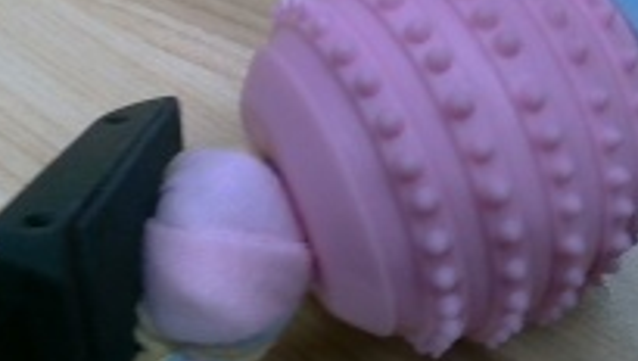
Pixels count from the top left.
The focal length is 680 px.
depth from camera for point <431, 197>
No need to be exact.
It's roughly 7 centimetres from the lens.
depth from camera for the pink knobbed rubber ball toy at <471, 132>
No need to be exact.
It's roughly 7 centimetres from the lens.
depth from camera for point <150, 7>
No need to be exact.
It's roughly 14 centimetres from the lens.
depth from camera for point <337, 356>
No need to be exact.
It's roughly 12 centimetres from the lens.
